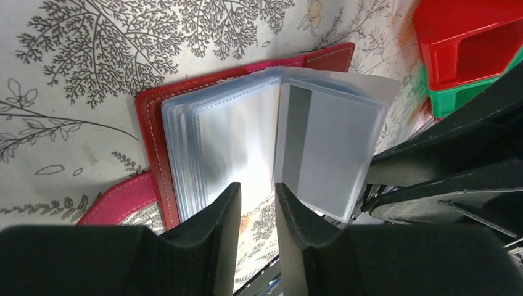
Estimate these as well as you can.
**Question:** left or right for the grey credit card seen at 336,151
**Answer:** right

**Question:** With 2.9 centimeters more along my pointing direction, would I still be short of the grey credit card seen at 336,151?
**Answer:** no

